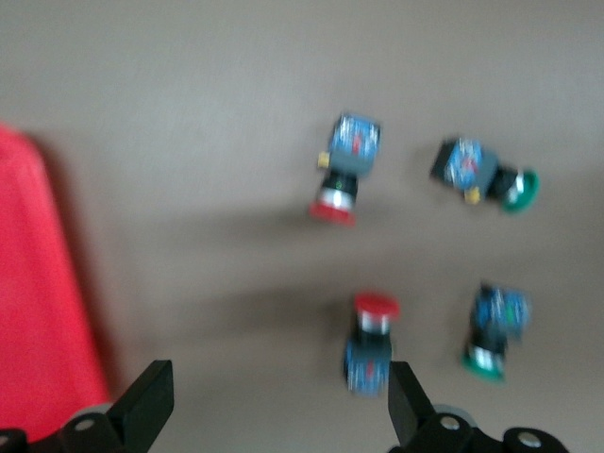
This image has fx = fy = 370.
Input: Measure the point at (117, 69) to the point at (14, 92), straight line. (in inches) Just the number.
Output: 2.9
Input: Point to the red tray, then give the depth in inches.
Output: (38, 302), 11.1 inches
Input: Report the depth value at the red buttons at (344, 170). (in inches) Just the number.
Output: 10.7
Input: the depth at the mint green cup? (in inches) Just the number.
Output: not in frame
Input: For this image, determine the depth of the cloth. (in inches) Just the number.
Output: no cloth in view
